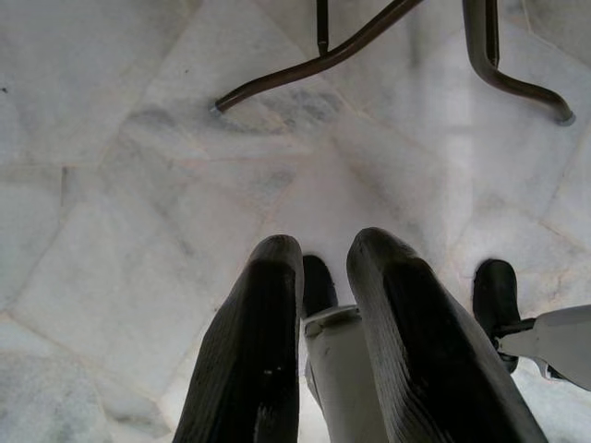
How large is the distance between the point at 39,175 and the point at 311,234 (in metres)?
0.500

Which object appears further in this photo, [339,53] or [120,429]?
[120,429]

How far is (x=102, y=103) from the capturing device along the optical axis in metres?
0.677

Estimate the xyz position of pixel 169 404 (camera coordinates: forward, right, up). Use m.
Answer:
(0.642, -0.221, -0.315)

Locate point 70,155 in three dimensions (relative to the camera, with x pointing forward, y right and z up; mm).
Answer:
(671, -409, 119)

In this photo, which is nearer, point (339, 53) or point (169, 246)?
point (339, 53)

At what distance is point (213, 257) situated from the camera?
25.78 inches

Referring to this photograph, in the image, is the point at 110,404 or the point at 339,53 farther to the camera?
the point at 110,404

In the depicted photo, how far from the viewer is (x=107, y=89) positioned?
0.678 m

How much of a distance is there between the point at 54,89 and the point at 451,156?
0.730 m

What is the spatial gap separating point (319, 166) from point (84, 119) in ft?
1.421

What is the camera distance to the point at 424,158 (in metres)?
0.663

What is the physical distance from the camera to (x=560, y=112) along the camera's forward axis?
0.615 meters

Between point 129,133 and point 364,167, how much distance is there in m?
0.424

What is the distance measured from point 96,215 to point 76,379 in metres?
0.287

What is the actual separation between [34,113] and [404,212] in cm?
68.9

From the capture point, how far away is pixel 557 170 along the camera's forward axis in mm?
664

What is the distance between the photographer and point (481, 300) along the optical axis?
628mm

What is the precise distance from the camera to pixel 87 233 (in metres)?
0.661

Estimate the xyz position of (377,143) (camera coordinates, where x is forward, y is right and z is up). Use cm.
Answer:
(66.4, 14.0, 13.9)

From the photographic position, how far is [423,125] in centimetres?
66.6
